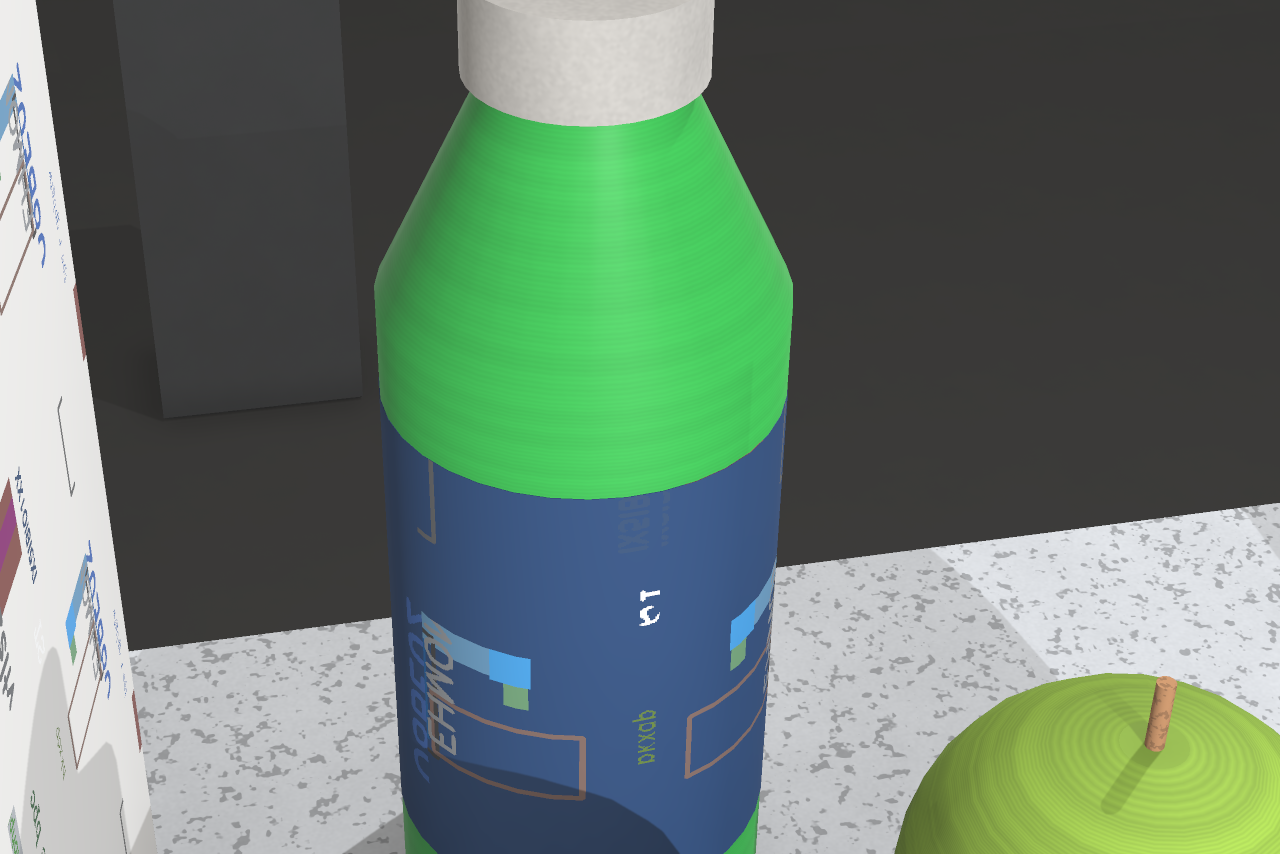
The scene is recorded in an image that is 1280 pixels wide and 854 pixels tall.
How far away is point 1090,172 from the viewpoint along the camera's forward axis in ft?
7.52

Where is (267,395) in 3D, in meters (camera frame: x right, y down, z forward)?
(-0.311, -0.026, 1.912)

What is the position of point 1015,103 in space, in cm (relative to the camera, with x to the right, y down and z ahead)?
(39.6, -34.1, 241.2)

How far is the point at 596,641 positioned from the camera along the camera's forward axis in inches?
11.33

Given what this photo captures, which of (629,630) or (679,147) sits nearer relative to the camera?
(679,147)

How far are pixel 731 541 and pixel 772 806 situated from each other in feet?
0.27

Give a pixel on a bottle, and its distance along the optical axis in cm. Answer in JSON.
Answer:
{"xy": [582, 446], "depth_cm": 27.1}

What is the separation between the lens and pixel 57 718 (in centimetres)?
26.4

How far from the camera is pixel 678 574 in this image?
286mm

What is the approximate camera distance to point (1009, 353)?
6.612 ft

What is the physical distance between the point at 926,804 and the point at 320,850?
0.10 metres

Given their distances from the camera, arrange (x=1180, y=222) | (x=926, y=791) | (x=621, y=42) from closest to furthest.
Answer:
(x=621, y=42)
(x=926, y=791)
(x=1180, y=222)

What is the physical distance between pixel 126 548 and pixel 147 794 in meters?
1.48

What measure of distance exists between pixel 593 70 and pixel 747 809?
0.391 feet

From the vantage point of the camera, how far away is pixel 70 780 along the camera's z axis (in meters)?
0.27

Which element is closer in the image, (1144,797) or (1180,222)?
(1144,797)

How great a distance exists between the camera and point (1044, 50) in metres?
2.52

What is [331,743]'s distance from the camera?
1.200 ft
